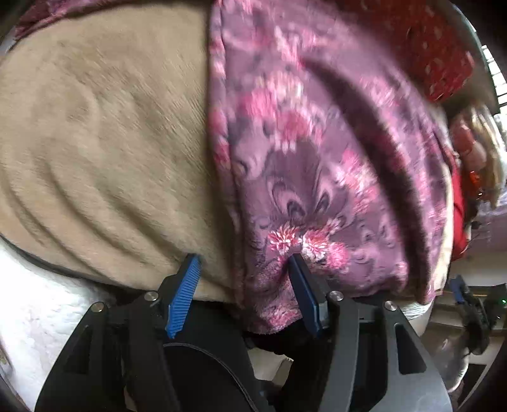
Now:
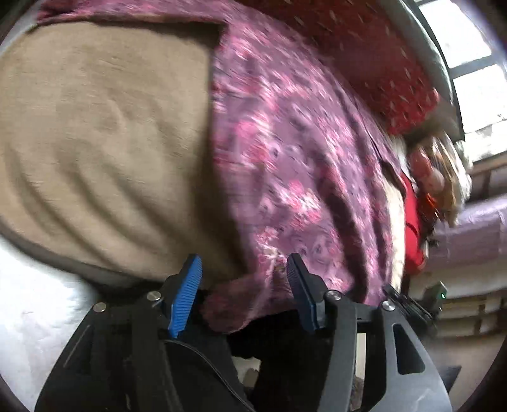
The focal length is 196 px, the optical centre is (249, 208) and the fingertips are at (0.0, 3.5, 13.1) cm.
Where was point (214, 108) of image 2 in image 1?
[211, 69]
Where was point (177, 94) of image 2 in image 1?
[161, 60]
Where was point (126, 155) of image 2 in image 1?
[98, 142]
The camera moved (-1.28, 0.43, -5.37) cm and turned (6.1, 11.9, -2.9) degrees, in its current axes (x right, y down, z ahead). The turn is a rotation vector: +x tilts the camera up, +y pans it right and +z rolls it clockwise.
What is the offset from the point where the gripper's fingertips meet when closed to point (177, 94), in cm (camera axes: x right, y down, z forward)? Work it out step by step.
Same point in image 1: (161, 60)
Lens distortion: too large to triangulate
Estimated depth ≈ 14.7 cm
Right of the camera ≈ -6.5 cm
Down from the camera ≈ -10.4 cm
Offset = (right, down, depth) - fingertips = (-6.5, -10.4, 14.7) - (0.0, 3.5, 13.1) = (-6.5, -13.9, 1.6) cm
Between the fingers? no
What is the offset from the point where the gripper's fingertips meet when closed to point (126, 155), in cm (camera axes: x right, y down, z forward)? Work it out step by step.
Same point in image 1: (98, 142)
Lens distortion: too large to triangulate
Estimated depth ≈ 12.5 cm
Right of the camera ≈ -9.4 cm
Down from the camera ≈ -4.1 cm
Offset = (right, down, depth) - fingertips = (-9.4, -4.1, 12.5) - (0.0, 3.5, 13.1) = (-9.4, -7.6, -0.6) cm
Between the fingers? no
